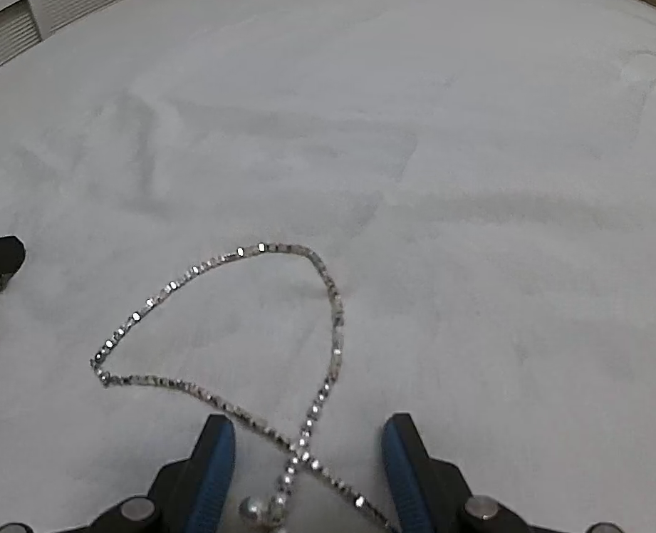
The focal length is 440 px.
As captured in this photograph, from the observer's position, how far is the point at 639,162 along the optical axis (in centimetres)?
20.2

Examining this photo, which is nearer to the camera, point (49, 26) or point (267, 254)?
point (267, 254)

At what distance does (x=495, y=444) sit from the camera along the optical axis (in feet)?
0.358

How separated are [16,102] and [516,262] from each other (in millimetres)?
472

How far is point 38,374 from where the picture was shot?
133mm

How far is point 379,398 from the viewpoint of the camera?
4.79 inches

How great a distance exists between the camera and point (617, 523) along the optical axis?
0.288 feet

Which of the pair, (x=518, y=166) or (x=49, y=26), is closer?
(x=518, y=166)

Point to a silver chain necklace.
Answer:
[245, 387]

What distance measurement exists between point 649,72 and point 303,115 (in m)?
0.356

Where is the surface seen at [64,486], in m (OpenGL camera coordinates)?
(-0.081, -0.066, -0.104)

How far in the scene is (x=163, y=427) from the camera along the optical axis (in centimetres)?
11.8

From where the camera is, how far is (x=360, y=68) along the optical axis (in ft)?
0.915

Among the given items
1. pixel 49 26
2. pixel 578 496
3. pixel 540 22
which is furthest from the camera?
pixel 49 26

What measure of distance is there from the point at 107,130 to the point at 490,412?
0.270 m

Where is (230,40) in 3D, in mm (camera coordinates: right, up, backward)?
(-84, 204, -349)

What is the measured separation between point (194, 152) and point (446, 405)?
0.176m

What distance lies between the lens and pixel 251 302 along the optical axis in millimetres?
148
